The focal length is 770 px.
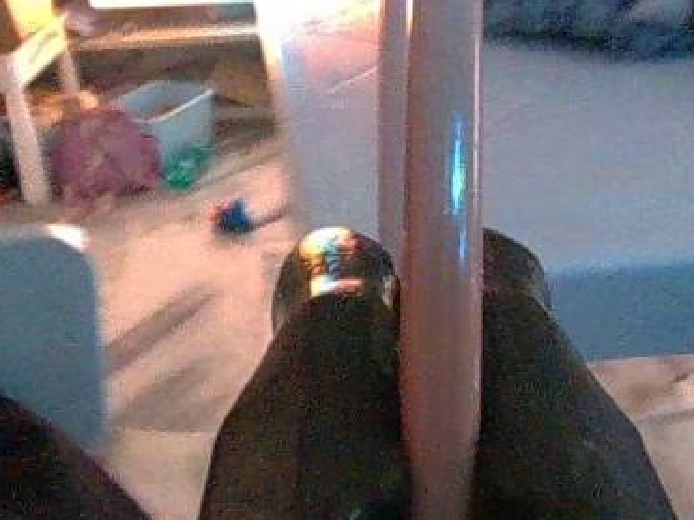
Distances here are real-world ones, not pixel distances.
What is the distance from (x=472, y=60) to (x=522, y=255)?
2.5 cm

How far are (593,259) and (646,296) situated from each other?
2.7 centimetres

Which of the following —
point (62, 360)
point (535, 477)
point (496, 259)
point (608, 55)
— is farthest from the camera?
point (62, 360)

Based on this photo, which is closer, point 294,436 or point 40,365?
point 294,436

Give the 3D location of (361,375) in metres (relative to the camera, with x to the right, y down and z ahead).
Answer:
(0.001, 0.010, 0.065)

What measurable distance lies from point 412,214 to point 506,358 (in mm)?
15

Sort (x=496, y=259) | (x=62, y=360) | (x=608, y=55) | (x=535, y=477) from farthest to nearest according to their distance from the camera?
(x=62, y=360) > (x=608, y=55) > (x=496, y=259) > (x=535, y=477)

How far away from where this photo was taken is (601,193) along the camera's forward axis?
0.300m

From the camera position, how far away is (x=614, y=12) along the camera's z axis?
1.510 feet

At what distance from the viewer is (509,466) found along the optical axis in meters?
0.058

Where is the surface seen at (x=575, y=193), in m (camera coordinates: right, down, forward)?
(0.091, -0.026, 0.300)

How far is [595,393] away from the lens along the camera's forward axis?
65mm

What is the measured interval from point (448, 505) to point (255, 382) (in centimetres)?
2.0

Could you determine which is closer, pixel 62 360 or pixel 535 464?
pixel 535 464

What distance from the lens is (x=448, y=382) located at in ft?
0.204

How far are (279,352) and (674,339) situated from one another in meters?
0.258

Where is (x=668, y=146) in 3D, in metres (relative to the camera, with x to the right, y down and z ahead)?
(0.144, -0.051, 0.337)

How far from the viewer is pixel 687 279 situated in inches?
10.68

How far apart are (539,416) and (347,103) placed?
35.3 cm

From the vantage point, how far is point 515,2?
50.2 centimetres

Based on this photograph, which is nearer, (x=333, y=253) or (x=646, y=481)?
(x=646, y=481)

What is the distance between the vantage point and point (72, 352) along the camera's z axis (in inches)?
21.10

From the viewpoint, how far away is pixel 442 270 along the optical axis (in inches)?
2.55
